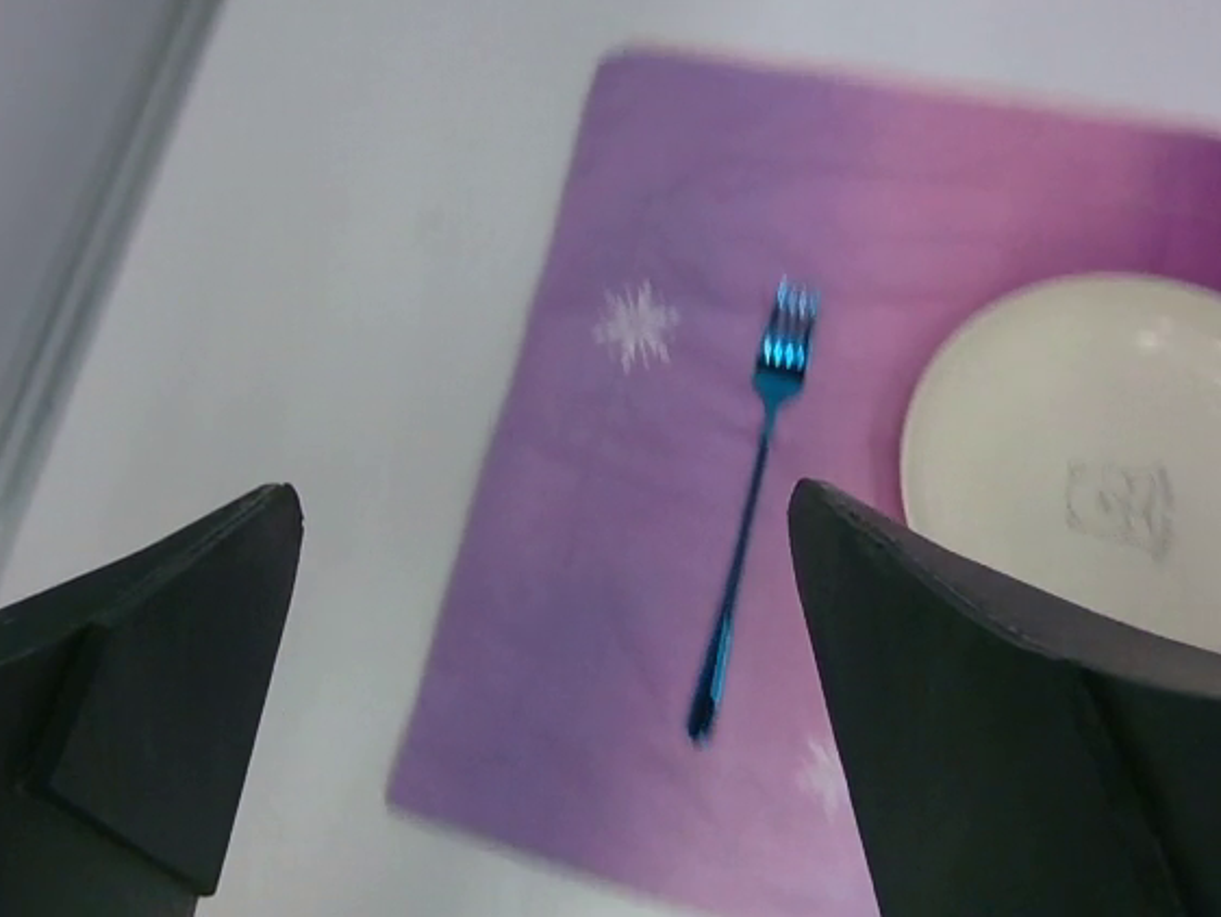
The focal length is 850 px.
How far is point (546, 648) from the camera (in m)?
0.376
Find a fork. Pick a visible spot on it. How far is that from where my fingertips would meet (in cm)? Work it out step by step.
Where the fingertips would meet: at (542, 506), depth ≈ 14.9 cm
Fork: at (783, 353), depth ≈ 40.7 cm
Forward = object depth − fingertip depth = 40.7 − 14.9 = 25.8 cm
Right of the fingertips ≈ 11.7 cm
Down from the fingertips ≈ -4.0 cm
Straight-line distance = √(forward² + right² + down²) = √(25.8² + 11.7² + (-4.0)²) = 28.6 cm
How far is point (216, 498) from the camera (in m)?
0.414
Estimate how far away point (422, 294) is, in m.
0.438
